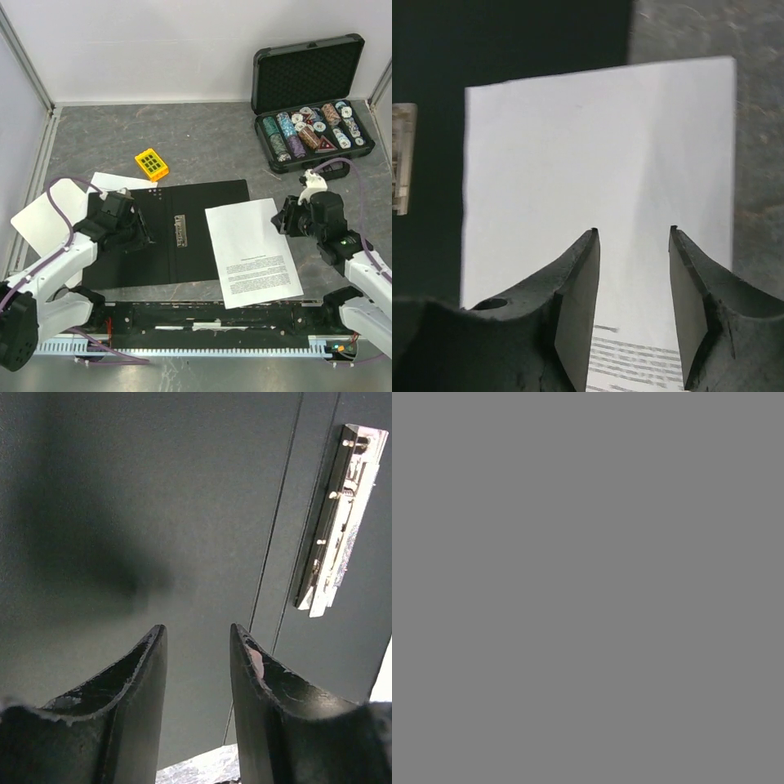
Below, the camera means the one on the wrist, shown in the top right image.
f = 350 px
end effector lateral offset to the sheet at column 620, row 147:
1.0 cm left.
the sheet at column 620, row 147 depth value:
23.8 cm.
